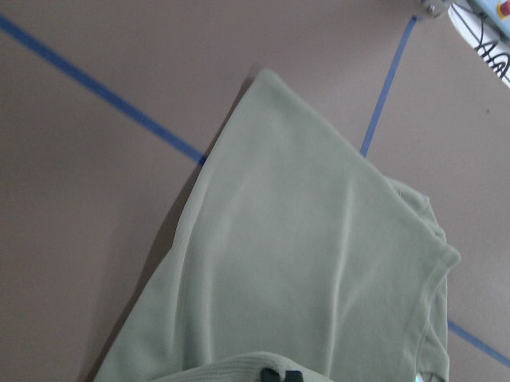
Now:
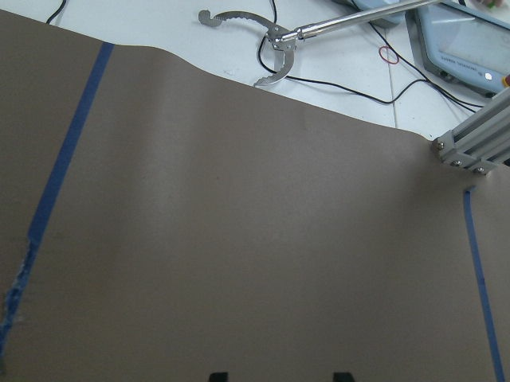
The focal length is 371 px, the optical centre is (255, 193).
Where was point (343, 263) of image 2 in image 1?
out of view
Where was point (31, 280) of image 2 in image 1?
out of view
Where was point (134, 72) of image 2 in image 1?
out of view
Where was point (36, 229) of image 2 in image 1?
out of view
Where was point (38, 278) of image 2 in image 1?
out of view
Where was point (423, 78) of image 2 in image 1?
out of view
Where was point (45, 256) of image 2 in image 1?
out of view
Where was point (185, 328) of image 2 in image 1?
out of view
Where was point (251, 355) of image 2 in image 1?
out of view
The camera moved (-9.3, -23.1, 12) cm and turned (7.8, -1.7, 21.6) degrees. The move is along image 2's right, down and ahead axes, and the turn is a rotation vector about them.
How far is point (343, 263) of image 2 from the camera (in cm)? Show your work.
In image 1: out of view, so can't triangulate
Depth ≈ 32.4 cm
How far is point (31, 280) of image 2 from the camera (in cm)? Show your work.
In image 1: out of view, so can't triangulate
Depth ≈ 24.2 cm
